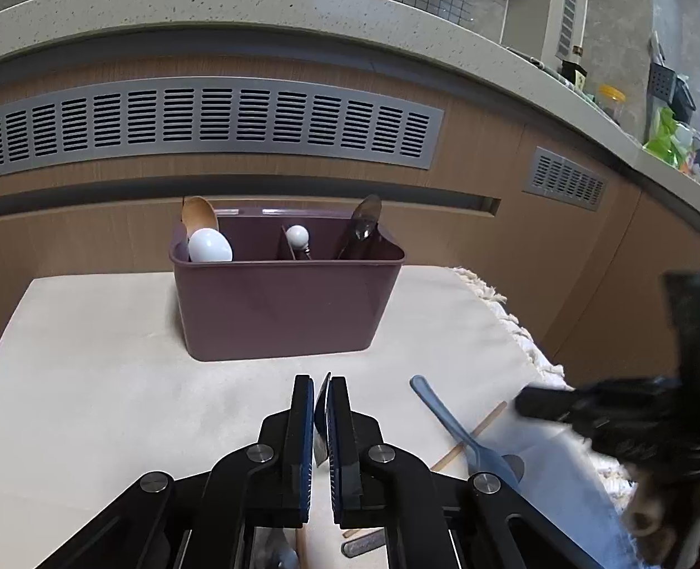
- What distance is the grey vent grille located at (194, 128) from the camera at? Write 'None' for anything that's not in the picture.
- ~0.285 m
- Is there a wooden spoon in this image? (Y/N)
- Y
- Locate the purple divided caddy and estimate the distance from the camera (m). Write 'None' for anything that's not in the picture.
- (286, 303), 0.263 m
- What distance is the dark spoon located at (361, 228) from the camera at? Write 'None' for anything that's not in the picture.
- ~0.316 m
